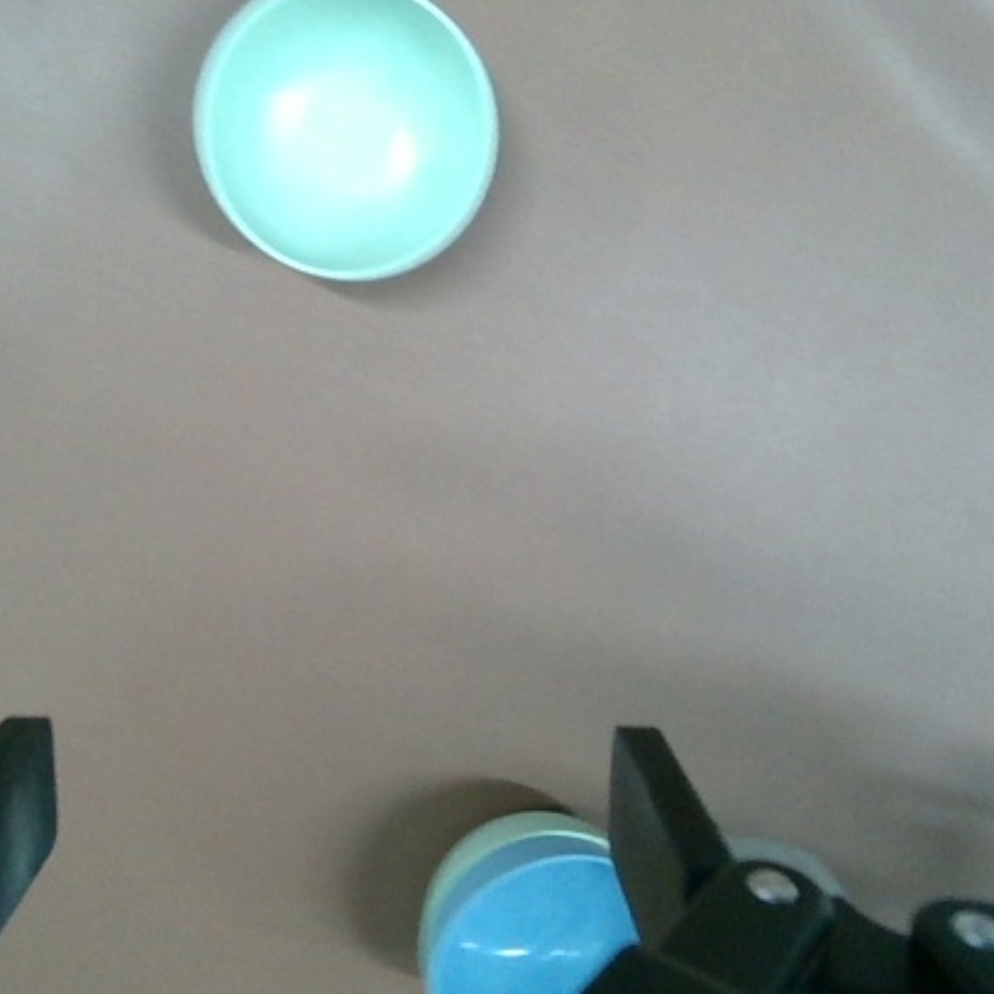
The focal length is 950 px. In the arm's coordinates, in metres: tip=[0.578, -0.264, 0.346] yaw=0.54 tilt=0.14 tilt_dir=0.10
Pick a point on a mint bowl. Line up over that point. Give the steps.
Mint bowl: at (343, 125)
Spot straight below the gripper: (293, 440)
Gap right in the picture ≈ 0.028 m
Gap up in the picture ≈ 0.162 m
Picture right, in the arm's axes = (cos(yaw), sin(yaw)) = (cos(0.54), sin(0.54)) = (0.858, 0.514)
Picture up, in the arm's axes = (-sin(yaw), cos(yaw)) = (-0.514, 0.858)
Move = gap right × picture right + gap up × picture up = 0.028 × (0.858, 0.514) + 0.162 × (-0.514, 0.858) = (-0.059, 0.153) m
Target = tip + move = (0.578, -0.264) + (-0.059, 0.153) = (0.519, -0.111) m
Distance to move = √((-0.059)² + 0.153²) = 0.164 m
Lined up already (within 0.02 m)? 0.164 ≥ 0.02, so no
